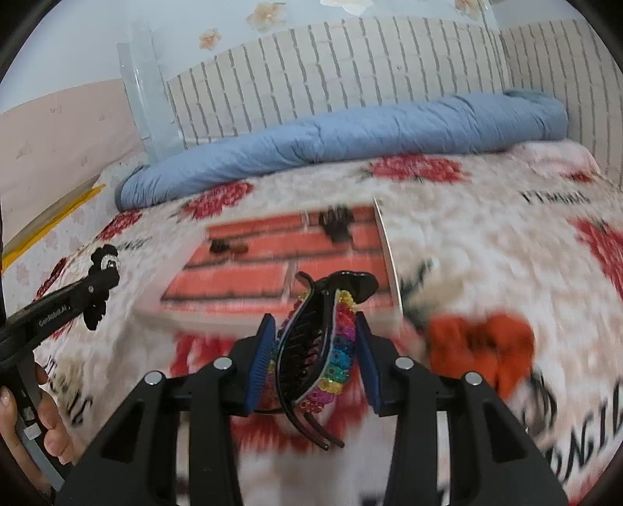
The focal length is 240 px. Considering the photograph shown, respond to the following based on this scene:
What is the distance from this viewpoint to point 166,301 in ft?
0.991

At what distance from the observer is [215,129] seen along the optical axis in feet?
3.481

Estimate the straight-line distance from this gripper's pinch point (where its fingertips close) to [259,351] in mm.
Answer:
49

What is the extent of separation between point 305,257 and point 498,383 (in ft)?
0.888

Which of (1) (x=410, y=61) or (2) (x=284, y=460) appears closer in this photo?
(2) (x=284, y=460)

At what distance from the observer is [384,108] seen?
70.4 cm

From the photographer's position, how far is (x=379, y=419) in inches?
5.69

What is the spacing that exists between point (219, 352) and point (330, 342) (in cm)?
17.8

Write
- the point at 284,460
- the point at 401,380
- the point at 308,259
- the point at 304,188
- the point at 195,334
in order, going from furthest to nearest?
the point at 304,188 → the point at 308,259 → the point at 195,334 → the point at 284,460 → the point at 401,380

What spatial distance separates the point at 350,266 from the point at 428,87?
108.2 centimetres

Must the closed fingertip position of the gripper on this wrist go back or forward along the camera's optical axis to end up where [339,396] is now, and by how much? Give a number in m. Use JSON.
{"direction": "forward", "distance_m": 0.040}

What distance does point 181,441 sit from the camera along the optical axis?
13.9 cm

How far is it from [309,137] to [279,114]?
1.539 feet

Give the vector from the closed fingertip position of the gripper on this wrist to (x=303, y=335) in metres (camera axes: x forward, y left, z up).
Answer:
(-0.028, 0.005, 0.001)

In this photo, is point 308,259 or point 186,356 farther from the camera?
point 308,259

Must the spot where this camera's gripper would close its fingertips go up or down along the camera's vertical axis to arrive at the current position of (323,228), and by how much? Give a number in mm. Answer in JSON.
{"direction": "up", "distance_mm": 75}

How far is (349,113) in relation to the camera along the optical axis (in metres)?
0.733

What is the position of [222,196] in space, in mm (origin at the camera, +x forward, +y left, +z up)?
(652, 260, 172)

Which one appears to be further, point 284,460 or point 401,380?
point 284,460

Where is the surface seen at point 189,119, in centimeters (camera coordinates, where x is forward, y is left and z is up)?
(102.6, 66.7, 73.9)

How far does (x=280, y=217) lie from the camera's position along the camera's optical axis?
40.9 centimetres

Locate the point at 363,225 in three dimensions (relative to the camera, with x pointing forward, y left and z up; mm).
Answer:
(363, -80, 46)

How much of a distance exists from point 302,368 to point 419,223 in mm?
313

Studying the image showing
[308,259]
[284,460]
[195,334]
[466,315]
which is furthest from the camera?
[308,259]

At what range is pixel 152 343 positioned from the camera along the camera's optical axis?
0.790ft

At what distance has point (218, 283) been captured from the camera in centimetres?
31.6

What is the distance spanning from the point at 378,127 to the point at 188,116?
1018 mm
